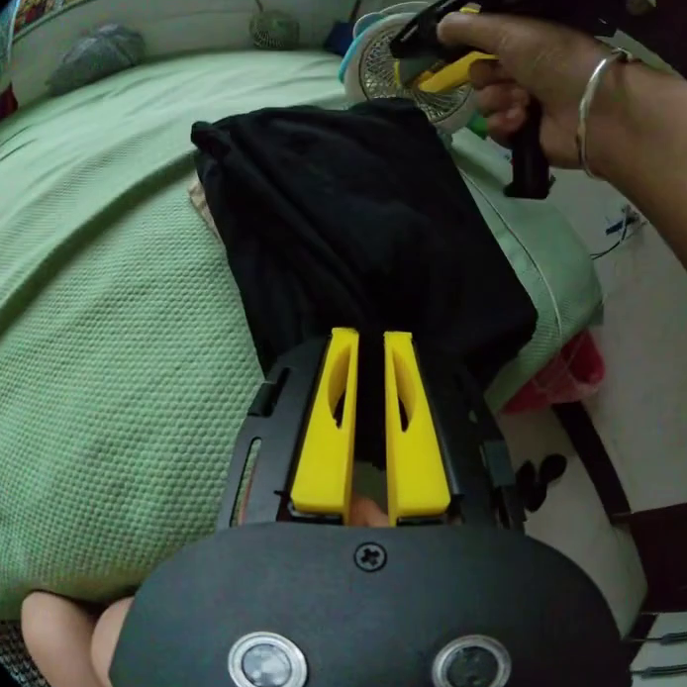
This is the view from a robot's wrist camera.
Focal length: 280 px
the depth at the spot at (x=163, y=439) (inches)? The spot at (x=163, y=439) sits 6.7 inches from the camera.
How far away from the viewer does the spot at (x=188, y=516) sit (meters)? The spot at (x=188, y=516) is at a depth of 0.158 meters.
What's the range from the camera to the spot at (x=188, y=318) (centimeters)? In this image, the depth of the spot at (x=188, y=318) is roughly 21.2 centimeters.
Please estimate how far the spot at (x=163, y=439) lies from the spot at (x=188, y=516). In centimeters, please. As the crow flies, the spot at (x=163, y=439) to the spot at (x=188, y=516) is 5.7 centimeters.
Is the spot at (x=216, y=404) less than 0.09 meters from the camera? no
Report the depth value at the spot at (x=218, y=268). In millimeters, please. The spot at (x=218, y=268) sits 237 millimeters from the camera.
